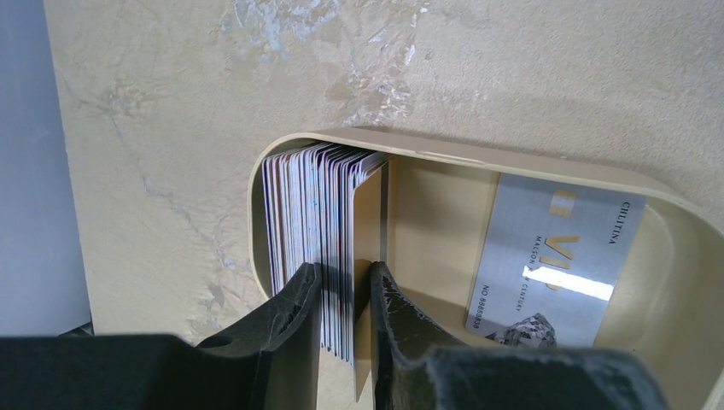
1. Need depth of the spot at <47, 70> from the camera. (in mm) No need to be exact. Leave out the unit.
328
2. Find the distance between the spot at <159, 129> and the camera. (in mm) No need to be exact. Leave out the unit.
258
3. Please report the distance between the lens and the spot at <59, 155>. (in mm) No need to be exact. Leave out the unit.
354
